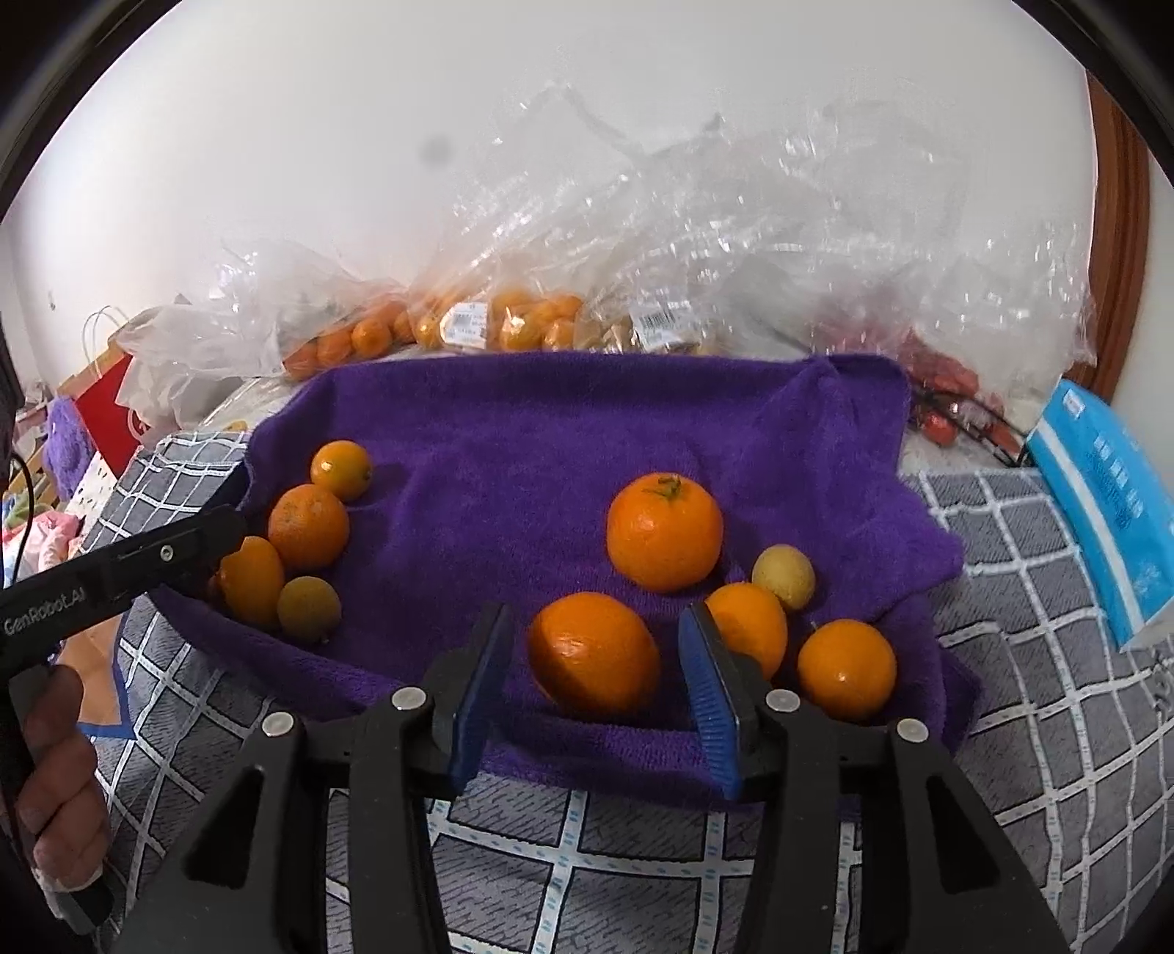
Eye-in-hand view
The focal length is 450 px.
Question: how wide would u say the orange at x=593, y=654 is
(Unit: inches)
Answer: 1.3 in.

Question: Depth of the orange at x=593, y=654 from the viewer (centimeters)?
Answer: 11.4 cm.

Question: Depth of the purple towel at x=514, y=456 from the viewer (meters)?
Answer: 0.237 m.

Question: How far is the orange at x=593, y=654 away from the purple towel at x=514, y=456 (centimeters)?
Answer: 14.5 cm.

